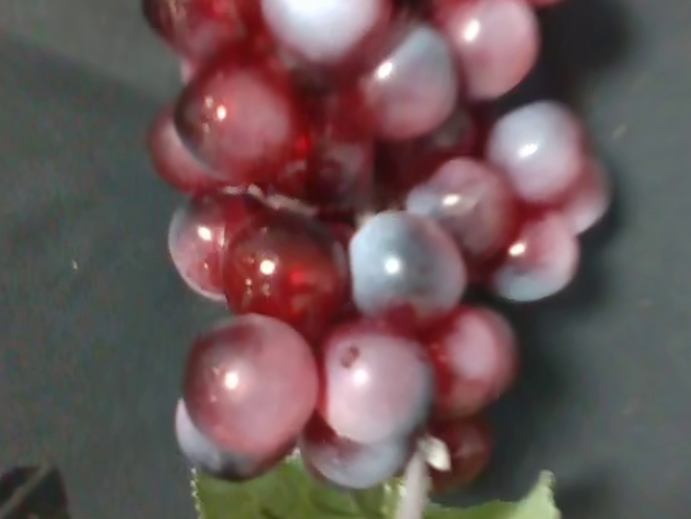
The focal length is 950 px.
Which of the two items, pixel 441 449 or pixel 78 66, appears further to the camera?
pixel 78 66

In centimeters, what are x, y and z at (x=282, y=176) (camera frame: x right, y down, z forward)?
(-1.0, -1.3, 15.1)

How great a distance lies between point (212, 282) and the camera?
0.162 meters

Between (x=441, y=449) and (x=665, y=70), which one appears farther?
(x=665, y=70)

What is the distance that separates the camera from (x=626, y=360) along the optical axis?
220 mm

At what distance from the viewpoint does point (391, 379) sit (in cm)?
13.9

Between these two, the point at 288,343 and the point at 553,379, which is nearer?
the point at 288,343

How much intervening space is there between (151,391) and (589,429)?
0.338ft

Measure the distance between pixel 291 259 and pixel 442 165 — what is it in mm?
36

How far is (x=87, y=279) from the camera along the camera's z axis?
0.218 metres

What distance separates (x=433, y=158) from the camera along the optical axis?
0.533 ft

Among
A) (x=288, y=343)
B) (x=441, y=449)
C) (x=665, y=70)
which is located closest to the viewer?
(x=288, y=343)

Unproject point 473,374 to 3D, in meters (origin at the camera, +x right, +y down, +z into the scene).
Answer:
(0.021, 0.019, 0.154)

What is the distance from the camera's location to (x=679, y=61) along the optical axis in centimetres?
20.6

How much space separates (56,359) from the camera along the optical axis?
222 mm

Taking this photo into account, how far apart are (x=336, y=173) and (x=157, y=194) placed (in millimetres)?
73

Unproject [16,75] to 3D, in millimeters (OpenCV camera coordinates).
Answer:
(-70, -39, 210)

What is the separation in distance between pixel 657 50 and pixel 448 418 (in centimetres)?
9.9

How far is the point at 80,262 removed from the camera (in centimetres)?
21.8

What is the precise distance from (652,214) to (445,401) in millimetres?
86

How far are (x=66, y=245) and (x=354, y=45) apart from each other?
0.338ft

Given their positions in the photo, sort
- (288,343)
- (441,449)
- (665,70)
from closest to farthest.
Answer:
(288,343) → (441,449) → (665,70)

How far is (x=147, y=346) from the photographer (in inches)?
8.71
